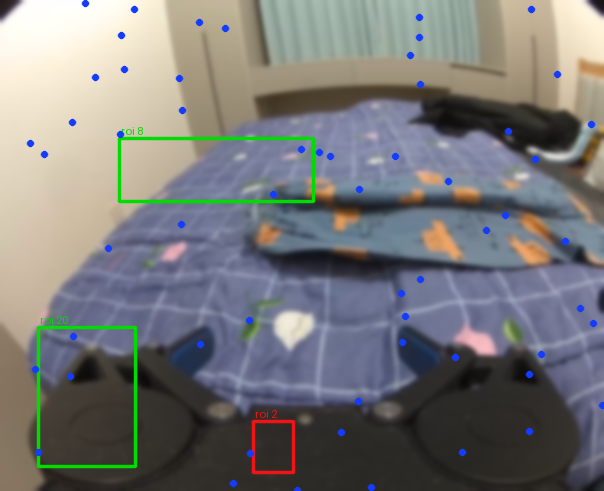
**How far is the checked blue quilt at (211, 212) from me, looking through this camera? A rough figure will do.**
50 cm

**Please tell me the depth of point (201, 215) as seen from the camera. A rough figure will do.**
50 cm

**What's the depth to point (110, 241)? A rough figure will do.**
48 cm

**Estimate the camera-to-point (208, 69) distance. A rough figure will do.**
157 cm

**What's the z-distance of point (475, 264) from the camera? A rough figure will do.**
28 cm

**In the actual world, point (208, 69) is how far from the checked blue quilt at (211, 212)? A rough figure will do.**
173 cm

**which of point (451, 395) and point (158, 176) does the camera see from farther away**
Point (158, 176)

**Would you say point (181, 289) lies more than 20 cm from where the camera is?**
Yes

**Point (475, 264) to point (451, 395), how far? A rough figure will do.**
27 cm

